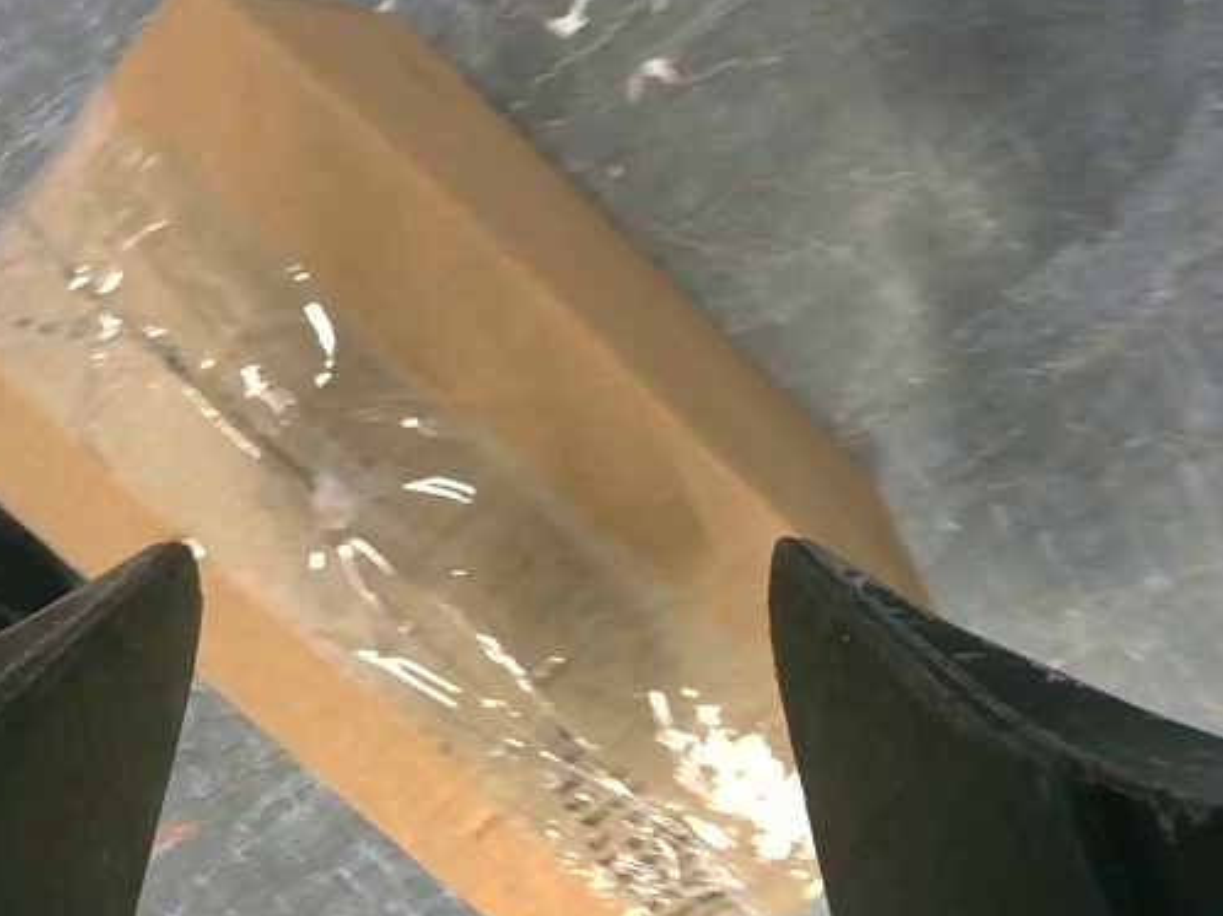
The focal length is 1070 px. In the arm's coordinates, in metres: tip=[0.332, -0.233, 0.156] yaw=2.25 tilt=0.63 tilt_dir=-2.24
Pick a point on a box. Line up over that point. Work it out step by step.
Box: at (305, 347)
Where the gripper would land: (506, 502)
Gap right in the image ≈ -0.033 m
Gap up in the image ≈ 0.026 m
Image right, in the arm's axes = (cos(yaw), sin(yaw)) = (cos(2.25), sin(2.25)) = (-0.628, 0.778)
Image up, in the arm's axes = (-sin(yaw), cos(yaw)) = (-0.778, -0.628)
Move = gap right × image right + gap up × image up = -0.033 × (-0.628, 0.778) + 0.026 × (-0.778, -0.628) = (0.000, -0.042) m
New position = tip + move = (0.332, -0.233) + (0.000, -0.042) = (0.332, -0.275) m
Distance to move = √(0.000² + (-0.042)²) = 0.042 m
Lined up to begin with (within 0.02 m)? 0.042 ≥ 0.02, so no
